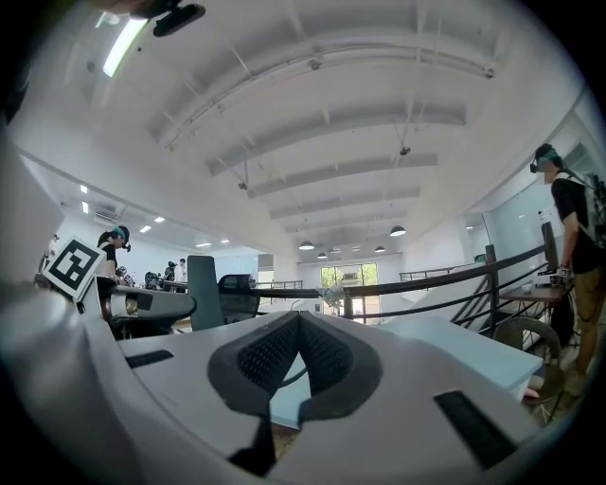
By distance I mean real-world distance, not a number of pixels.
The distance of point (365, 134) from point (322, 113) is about 3.3 feet.
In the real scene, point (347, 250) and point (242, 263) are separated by 16.8 feet, point to point.
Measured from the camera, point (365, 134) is 7.8 feet away.
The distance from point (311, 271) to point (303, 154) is 18.2 feet.
